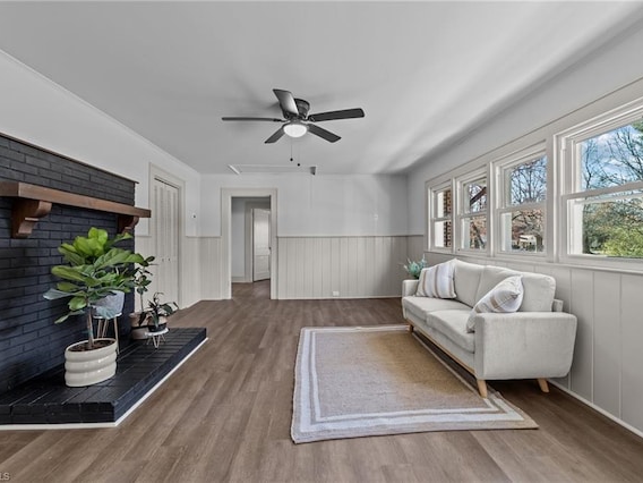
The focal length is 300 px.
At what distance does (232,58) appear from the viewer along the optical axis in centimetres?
208

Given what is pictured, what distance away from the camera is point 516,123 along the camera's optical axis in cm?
282

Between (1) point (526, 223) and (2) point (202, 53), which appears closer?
(2) point (202, 53)

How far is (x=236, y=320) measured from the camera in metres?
4.29

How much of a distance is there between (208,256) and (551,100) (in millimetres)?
5384

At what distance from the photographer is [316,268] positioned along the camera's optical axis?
5.88m

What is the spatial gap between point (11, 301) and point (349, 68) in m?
2.89

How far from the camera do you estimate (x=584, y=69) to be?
210cm

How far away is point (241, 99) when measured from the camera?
8.75ft

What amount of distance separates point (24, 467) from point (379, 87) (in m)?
3.32

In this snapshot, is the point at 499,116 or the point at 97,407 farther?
the point at 499,116

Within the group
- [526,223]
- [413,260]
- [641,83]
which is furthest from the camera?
[413,260]

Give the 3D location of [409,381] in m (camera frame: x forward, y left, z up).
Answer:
(2.39, -0.71, -1.13)

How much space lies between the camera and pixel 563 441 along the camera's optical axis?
169 centimetres

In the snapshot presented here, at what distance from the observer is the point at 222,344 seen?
331 centimetres

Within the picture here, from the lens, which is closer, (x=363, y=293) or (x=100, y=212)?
(x=100, y=212)

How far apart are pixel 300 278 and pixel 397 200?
2.52 metres

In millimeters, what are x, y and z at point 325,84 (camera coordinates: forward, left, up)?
(2432, -34, 1284)

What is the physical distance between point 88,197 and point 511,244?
4.05 metres

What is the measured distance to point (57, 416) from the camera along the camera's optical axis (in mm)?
1870

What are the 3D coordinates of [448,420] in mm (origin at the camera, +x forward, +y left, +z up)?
(1878, -810, -1133)

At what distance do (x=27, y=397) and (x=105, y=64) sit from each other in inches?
91.9

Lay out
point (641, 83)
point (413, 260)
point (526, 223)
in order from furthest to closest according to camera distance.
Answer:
1. point (413, 260)
2. point (526, 223)
3. point (641, 83)
